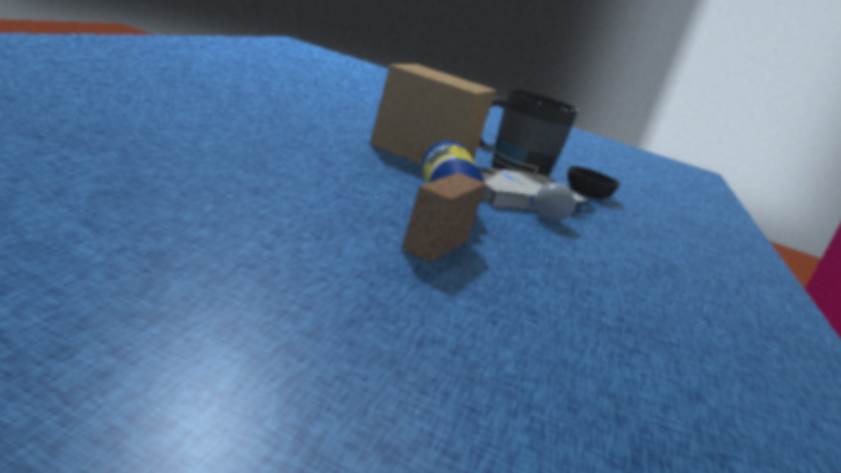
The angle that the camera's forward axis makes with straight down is 69 degrees.
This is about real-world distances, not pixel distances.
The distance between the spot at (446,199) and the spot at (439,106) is 26.6 centimetres.
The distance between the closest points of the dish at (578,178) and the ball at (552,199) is 12.9 centimetres.
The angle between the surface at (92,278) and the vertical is 90 degrees.
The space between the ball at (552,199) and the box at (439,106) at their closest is 10.1 centimetres.
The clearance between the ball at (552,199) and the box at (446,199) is 13.0 centimetres.
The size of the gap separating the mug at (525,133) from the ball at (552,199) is 10.4 centimetres.
